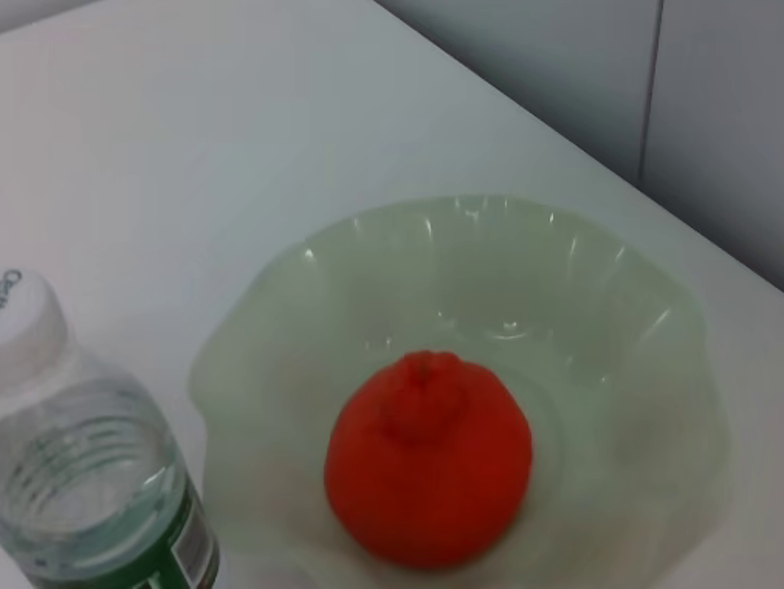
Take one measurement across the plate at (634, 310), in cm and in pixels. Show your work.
Real size: about 22.8 cm
Edge pixels: (191, 392), (718, 392)
Apparent size = 718 - 191 = 527 px
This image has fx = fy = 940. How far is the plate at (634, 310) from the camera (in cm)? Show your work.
Distance from the camera = focal length * real size / apparent size = 940 * 22.8 / 527 = 40.7 cm
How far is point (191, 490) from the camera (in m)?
0.321
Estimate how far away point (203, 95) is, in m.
0.627
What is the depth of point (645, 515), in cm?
38.7
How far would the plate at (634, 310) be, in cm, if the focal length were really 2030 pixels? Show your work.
Distance from the camera = focal length * real size / apparent size = 2030 * 22.8 / 527 = 87.8 cm
